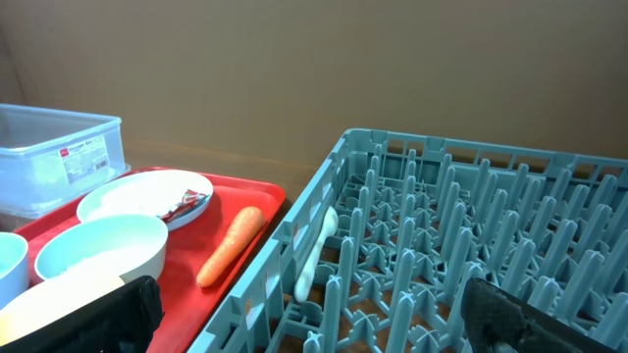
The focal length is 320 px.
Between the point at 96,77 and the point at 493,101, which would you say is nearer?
the point at 493,101

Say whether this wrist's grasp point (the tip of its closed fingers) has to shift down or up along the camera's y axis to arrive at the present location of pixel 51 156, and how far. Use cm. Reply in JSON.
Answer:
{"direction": "up", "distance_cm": 6.2}

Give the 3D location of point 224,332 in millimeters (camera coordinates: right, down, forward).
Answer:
(-55, 101, 203)

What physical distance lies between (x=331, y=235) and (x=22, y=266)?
1.056 feet

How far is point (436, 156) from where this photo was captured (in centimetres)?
53.7

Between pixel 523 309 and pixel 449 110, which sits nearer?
pixel 523 309

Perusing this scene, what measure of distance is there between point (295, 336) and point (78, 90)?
0.82 m

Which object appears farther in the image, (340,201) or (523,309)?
(340,201)

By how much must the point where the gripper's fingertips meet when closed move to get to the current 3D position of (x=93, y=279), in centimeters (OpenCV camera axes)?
(-16.4, 4.4, 14.4)

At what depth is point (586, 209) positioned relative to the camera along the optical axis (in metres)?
0.45

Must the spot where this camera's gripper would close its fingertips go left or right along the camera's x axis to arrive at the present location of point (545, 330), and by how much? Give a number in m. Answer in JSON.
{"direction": "right", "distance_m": 0.047}

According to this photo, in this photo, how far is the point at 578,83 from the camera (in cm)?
47.1

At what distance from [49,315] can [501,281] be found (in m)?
0.39

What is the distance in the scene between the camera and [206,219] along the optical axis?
0.46 meters

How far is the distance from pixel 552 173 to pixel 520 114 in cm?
10.5

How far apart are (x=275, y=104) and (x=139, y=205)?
0.31m

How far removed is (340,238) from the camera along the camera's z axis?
40.6 centimetres

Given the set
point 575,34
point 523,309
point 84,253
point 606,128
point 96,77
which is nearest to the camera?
point 523,309

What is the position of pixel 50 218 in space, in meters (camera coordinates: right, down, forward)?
(-0.358, 0.058, 0.434)

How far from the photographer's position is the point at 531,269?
37.2 centimetres

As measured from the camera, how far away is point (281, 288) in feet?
0.93

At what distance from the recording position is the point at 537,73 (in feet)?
1.58

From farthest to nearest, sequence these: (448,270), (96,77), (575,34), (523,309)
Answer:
(96,77), (575,34), (448,270), (523,309)

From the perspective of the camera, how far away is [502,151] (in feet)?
1.65

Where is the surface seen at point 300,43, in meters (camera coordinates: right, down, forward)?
(-0.018, -0.238, 0.571)

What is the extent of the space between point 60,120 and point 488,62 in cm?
75.7

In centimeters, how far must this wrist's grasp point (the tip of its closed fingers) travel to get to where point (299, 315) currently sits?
22.7
